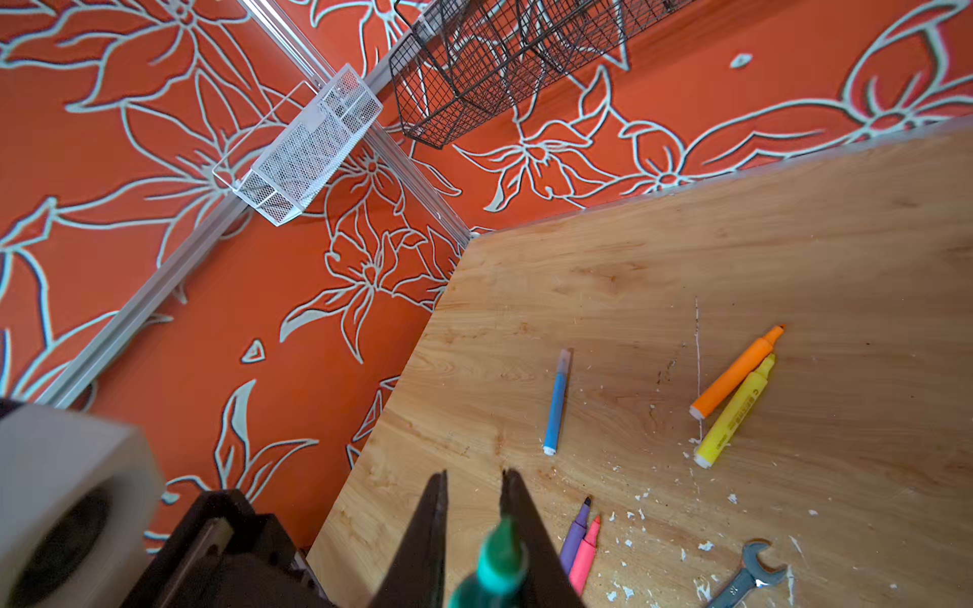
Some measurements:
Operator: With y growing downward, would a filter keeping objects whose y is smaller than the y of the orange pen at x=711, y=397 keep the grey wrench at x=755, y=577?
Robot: no
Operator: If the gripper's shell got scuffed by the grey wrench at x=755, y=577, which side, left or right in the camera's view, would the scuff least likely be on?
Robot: left
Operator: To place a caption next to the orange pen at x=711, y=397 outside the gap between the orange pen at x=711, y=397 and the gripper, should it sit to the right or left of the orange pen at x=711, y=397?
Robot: right
